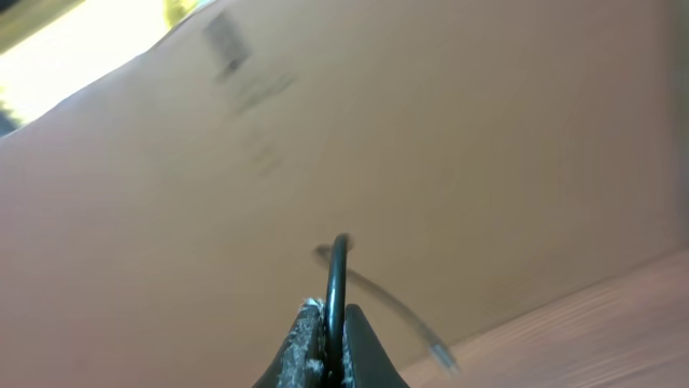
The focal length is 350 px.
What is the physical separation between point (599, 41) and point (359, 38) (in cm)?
35.6

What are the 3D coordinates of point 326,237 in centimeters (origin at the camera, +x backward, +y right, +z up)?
(-61.5, -2.6, -7.9)

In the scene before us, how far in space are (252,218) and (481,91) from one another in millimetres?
420

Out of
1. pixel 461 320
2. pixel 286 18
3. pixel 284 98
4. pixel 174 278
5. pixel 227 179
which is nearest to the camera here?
pixel 286 18

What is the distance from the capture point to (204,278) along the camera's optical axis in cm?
63.6

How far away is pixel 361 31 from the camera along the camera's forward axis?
1.616 ft

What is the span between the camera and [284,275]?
0.641m

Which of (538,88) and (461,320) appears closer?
(538,88)

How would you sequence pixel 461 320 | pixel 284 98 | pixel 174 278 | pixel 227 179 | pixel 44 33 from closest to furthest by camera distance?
pixel 284 98, pixel 227 179, pixel 174 278, pixel 461 320, pixel 44 33

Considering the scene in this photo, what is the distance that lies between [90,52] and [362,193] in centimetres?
90.8

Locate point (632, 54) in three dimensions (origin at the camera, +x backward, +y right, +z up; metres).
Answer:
(-0.520, 0.437, 0.207)

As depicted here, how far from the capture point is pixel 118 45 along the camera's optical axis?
948 mm

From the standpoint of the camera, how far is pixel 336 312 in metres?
0.085

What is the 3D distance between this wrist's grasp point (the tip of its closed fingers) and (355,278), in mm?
569

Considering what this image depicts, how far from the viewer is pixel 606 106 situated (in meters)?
0.549

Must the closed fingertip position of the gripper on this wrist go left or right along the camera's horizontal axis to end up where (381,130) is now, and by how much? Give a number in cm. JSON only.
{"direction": "right", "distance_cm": 6.3}

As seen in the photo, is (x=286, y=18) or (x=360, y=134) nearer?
(x=286, y=18)

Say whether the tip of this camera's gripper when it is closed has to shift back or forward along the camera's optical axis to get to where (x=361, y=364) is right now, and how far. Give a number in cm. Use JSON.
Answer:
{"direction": "back", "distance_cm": 3.4}

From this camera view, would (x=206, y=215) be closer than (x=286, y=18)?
No

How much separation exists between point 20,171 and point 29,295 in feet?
0.803

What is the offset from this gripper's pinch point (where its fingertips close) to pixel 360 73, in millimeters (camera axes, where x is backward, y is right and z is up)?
(-419, 27, 209)

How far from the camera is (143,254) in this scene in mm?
612

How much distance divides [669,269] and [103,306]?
41.13 inches

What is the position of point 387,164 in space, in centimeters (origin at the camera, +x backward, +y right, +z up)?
(-56.9, 7.3, 4.5)

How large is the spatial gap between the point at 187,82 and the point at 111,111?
128 millimetres

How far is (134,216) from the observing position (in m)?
0.584

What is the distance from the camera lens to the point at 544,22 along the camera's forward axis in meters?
0.497
